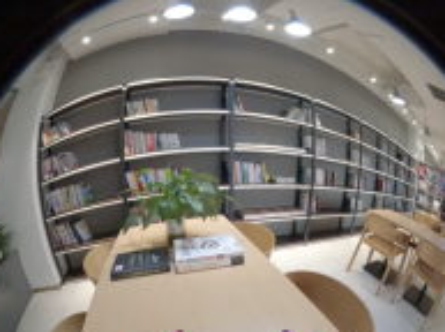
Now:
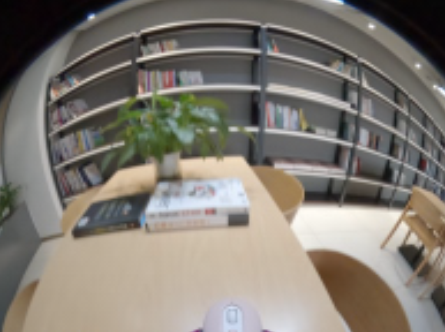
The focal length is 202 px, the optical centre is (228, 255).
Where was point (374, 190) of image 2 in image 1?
[335, 221]
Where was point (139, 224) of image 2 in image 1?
[169, 268]
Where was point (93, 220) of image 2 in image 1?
[127, 266]
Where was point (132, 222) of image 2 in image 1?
[164, 267]
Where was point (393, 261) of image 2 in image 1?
[360, 279]
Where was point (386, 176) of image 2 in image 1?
[344, 206]
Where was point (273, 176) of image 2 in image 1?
[249, 228]
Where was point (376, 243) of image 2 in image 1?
[342, 267]
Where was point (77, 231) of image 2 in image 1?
[115, 275]
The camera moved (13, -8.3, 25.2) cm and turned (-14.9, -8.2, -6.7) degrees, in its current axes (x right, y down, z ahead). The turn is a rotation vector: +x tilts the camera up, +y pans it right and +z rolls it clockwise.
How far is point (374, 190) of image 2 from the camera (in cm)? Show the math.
In image 1: (335, 221)
Lens distortion: too large to triangulate
Depth by eye ≈ 240.3 cm
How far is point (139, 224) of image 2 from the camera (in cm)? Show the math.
In image 1: (169, 268)
Lens distortion: too large to triangulate
Depth by eye ≈ 50.2 cm
